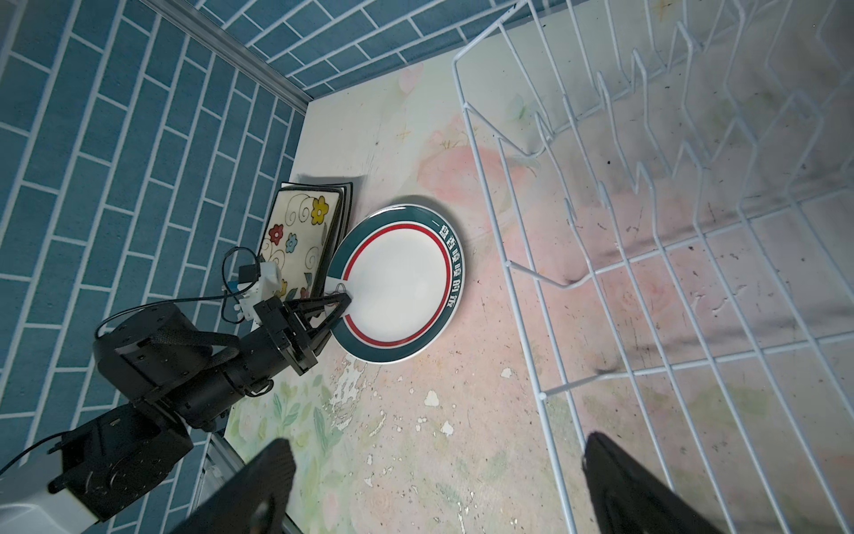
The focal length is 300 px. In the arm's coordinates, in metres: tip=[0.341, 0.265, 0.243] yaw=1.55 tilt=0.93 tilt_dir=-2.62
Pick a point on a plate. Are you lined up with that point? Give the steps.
Plate: at (398, 264)
Spot straight below the gripper: (577, 400)
Error right in the picture ≈ -0.208 m
Error up in the picture ≈ 0.163 m
Picture right, in the arm's axes = (cos(yaw), sin(yaw)) = (cos(1.55), sin(1.55)) = (0.021, 1.000)
Picture up, in the arm's axes = (-sin(yaw), cos(yaw)) = (-1.000, 0.021)
Move = error right * picture right + error up * picture up = -0.208 * (0.021, 1.000) + 0.163 * (-1.000, 0.021) = (-0.167, -0.205) m
Target = tip + move = (0.341, 0.265) + (-0.167, -0.205) = (0.174, 0.060) m
Length of the move = sqrt((-0.167)^2 + (-0.205)^2) = 0.264 m
Lined up (within 0.02 m)? 0.264 >= 0.02, so no
